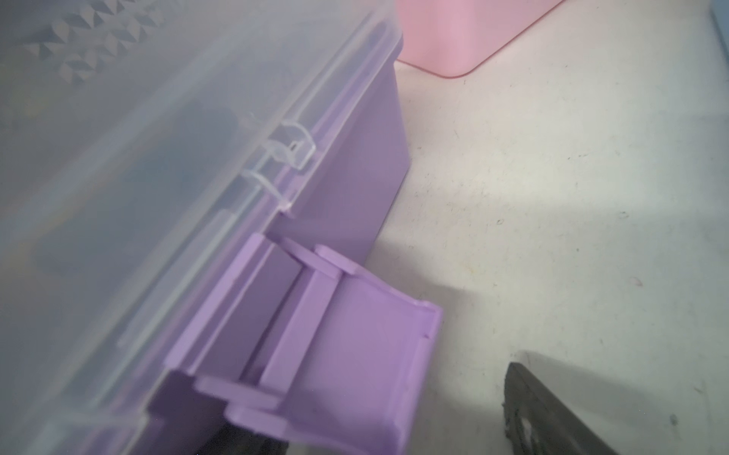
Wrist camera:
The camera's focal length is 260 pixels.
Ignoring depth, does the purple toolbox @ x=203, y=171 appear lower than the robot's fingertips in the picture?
No.

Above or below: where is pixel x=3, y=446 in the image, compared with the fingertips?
In the image, pixel x=3, y=446 is below the fingertips.

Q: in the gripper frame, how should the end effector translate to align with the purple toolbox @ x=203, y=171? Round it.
2 inches to the left and 3 inches up, then it's aligned.

